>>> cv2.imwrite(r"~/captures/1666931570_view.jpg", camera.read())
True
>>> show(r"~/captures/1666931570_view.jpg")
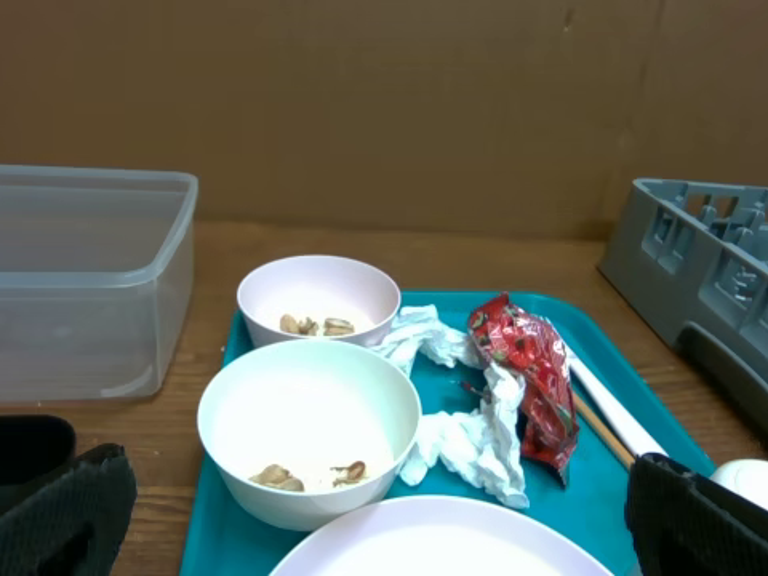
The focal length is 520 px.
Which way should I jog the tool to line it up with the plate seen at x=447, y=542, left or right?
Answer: right
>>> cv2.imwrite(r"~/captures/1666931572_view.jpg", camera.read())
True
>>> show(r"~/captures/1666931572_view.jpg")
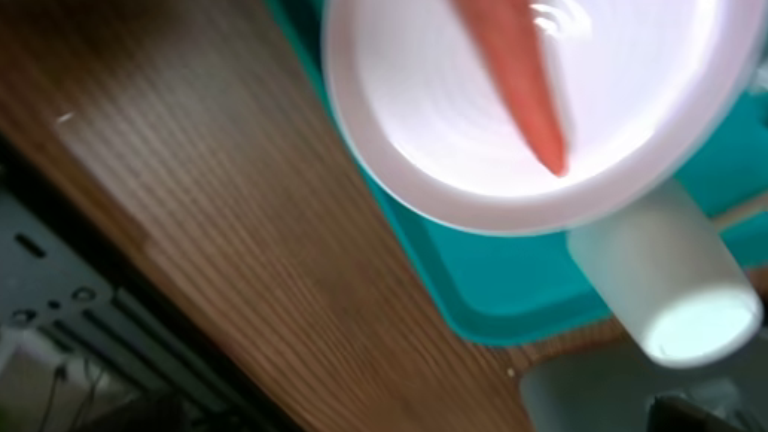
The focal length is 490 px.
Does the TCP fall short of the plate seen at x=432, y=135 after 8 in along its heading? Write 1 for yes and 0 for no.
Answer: 0
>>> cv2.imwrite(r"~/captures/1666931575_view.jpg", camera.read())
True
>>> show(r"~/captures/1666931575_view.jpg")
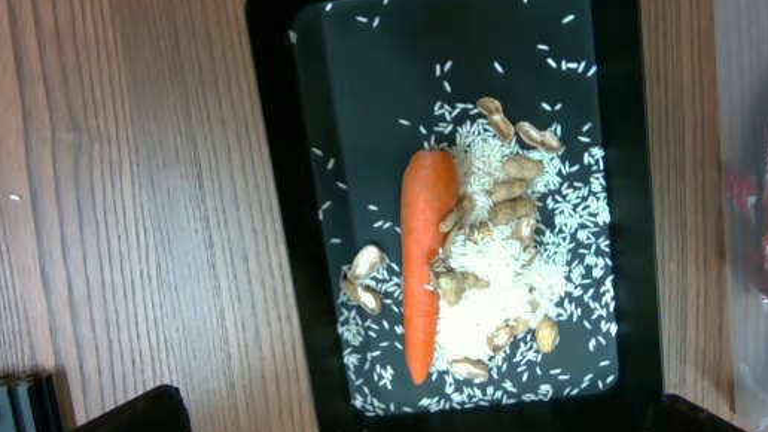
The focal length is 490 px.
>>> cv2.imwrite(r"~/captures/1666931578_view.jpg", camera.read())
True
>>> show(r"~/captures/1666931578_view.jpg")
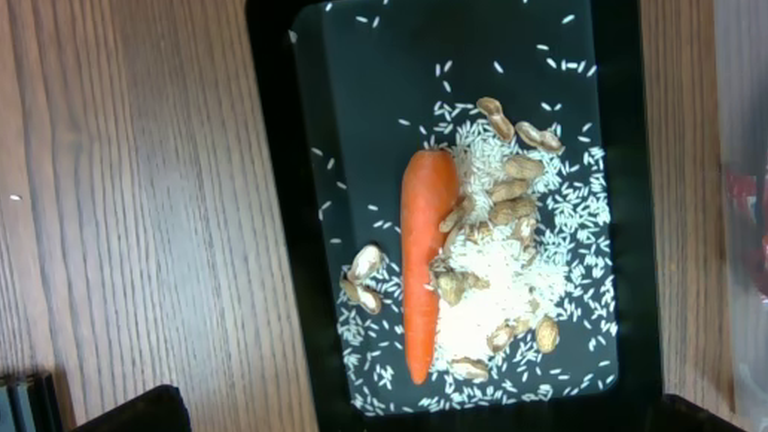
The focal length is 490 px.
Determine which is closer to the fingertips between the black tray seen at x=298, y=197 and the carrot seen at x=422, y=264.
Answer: the carrot
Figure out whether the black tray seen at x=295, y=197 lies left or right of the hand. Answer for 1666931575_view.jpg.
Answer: left
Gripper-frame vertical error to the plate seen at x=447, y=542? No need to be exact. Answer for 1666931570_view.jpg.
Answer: down: 6 in
